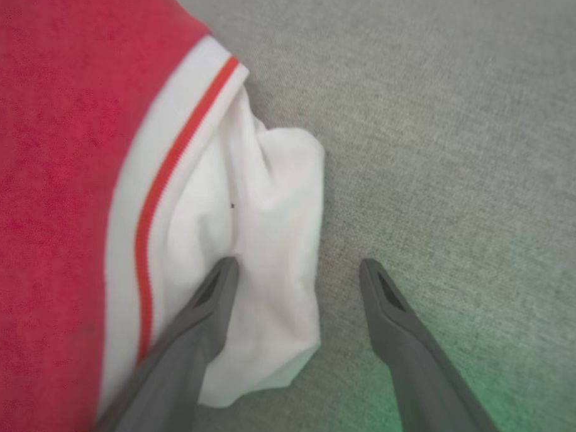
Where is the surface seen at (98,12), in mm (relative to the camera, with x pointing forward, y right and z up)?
(74, -46, 49)

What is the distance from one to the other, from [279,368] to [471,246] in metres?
0.07

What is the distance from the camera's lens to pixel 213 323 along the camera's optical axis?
7.8 centimetres

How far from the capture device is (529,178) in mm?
109

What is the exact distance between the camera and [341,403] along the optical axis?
9.1cm

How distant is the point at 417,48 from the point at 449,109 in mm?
38

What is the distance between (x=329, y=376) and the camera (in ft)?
0.31

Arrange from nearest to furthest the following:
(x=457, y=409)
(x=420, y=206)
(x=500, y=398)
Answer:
(x=457, y=409), (x=500, y=398), (x=420, y=206)

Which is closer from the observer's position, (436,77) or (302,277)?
(302,277)

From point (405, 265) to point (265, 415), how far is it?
0.208 ft

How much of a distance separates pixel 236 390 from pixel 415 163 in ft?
0.32

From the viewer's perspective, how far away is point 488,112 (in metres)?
0.12

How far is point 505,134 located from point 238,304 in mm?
117

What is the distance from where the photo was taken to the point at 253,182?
0.311 feet

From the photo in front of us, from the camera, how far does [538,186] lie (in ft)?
0.35

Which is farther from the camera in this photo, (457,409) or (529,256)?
(529,256)

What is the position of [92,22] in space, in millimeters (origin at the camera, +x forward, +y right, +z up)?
(72, -46, 46)

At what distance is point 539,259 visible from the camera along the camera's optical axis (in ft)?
0.32

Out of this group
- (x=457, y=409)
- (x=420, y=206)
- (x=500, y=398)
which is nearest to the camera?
(x=457, y=409)

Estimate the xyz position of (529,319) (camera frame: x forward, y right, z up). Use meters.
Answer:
(0.092, 0.074, -0.032)

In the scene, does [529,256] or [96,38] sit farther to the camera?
[529,256]

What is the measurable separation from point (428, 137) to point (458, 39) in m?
0.06

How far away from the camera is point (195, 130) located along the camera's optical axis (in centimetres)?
8.7
